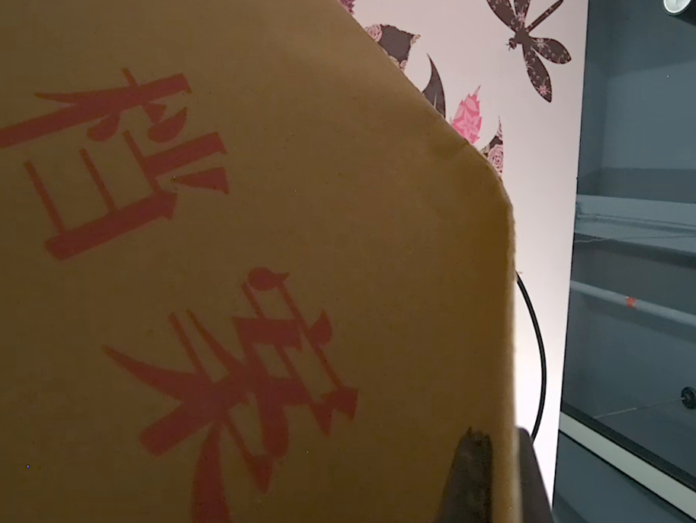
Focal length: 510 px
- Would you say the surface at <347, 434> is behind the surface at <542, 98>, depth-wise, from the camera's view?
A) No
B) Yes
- A)
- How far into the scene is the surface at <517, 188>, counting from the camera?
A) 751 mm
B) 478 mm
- A)
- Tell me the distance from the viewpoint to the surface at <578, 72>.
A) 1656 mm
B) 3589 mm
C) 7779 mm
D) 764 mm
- D)
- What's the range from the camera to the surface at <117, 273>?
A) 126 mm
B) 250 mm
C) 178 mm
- A)
